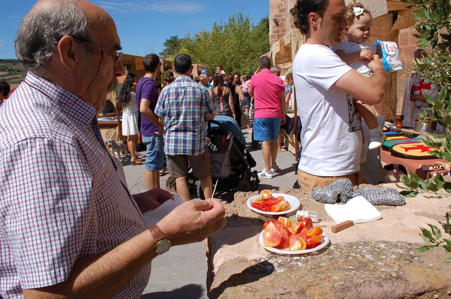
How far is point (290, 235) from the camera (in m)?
1.784
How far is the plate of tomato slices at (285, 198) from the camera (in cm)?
235.2
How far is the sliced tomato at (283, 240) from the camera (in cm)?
179.4
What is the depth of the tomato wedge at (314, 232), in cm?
177.5
